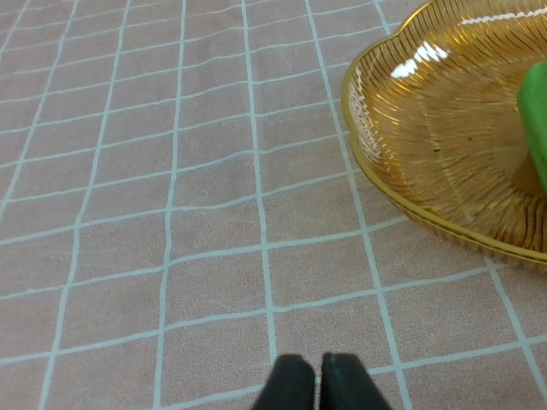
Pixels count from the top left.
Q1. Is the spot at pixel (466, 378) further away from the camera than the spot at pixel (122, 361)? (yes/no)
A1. no

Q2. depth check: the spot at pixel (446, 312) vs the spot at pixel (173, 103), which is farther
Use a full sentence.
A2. Of the spot at pixel (446, 312) and the spot at pixel (173, 103), the more distant from the viewpoint is the spot at pixel (173, 103).

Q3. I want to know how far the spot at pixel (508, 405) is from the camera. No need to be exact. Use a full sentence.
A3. The photo places the spot at pixel (508, 405) at a depth of 9 inches.

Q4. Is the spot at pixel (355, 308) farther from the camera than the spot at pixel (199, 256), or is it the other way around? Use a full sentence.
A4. As for the spot at pixel (355, 308) and the spot at pixel (199, 256), the farther away is the spot at pixel (199, 256).

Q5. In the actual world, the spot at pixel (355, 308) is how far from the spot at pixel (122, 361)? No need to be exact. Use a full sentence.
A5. Measured in 3D, the distance from the spot at pixel (355, 308) to the spot at pixel (122, 361) is 4 inches.

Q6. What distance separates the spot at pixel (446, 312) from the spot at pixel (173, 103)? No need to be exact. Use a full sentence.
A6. A straight line from the spot at pixel (446, 312) to the spot at pixel (173, 103) would be 9 inches long.

